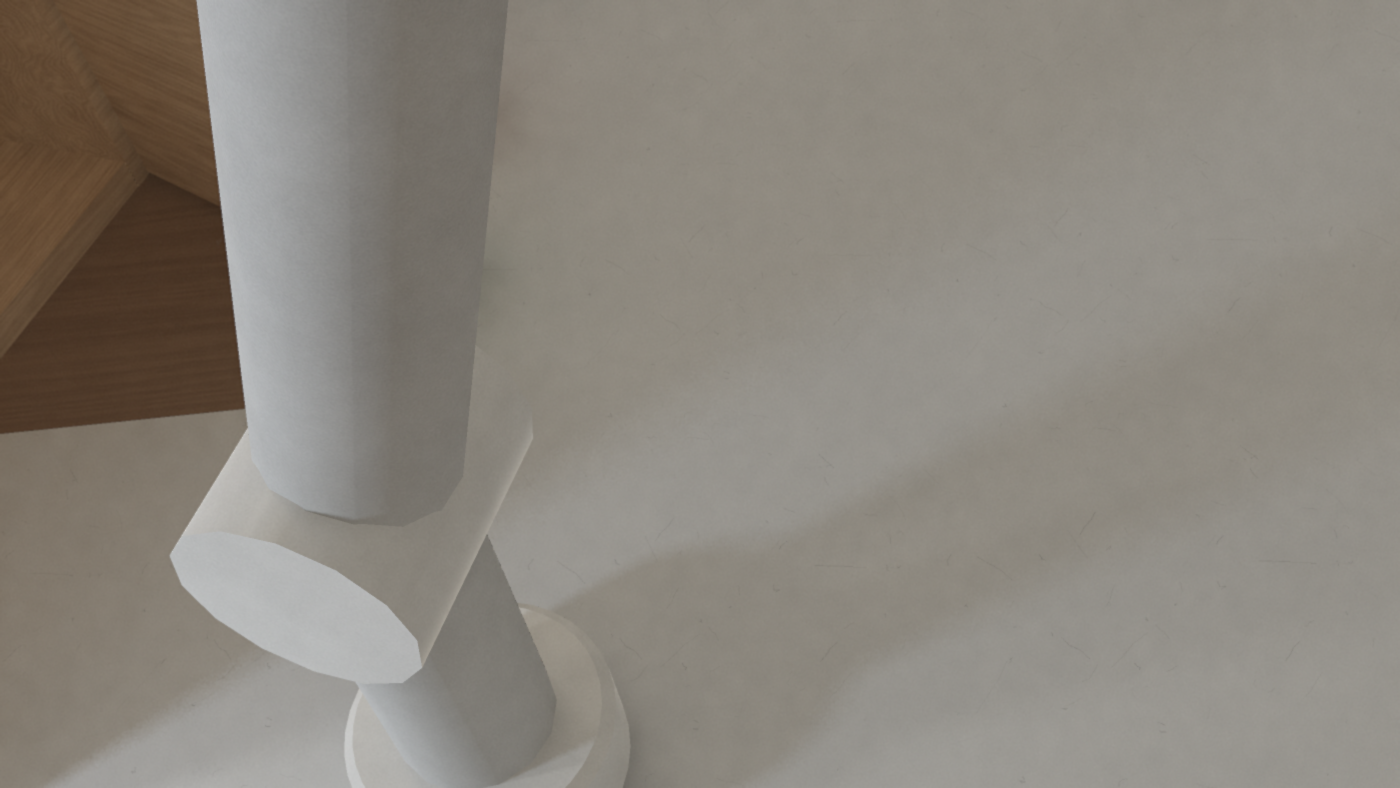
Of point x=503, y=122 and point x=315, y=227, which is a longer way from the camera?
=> point x=503, y=122
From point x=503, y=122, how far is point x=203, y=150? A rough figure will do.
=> roughly 14 centimeters
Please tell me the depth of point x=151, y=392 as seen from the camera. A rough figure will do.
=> roughly 69 centimeters
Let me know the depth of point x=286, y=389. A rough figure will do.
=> roughly 35 centimeters
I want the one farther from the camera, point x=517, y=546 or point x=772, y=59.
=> point x=772, y=59
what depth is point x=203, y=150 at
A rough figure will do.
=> roughly 72 centimeters
